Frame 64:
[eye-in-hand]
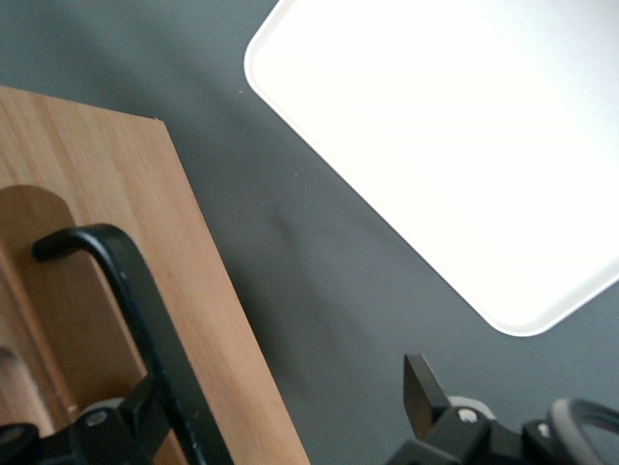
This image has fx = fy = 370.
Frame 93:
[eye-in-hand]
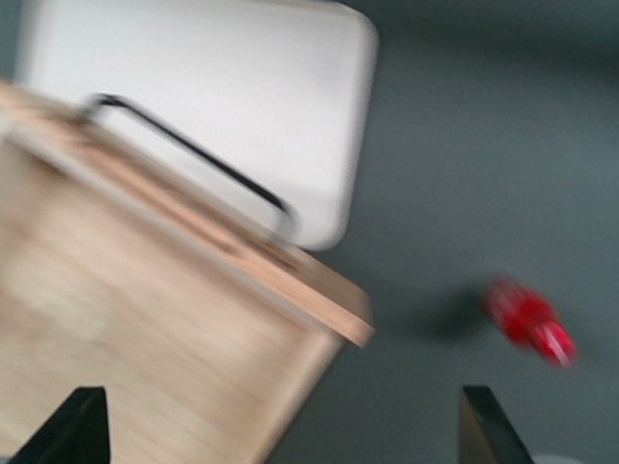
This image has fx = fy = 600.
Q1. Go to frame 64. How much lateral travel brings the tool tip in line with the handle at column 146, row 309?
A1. 1.7 inches left.

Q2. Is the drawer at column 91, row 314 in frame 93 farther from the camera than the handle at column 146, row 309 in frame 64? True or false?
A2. True.

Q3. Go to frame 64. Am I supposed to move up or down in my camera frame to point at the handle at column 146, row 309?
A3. Up.

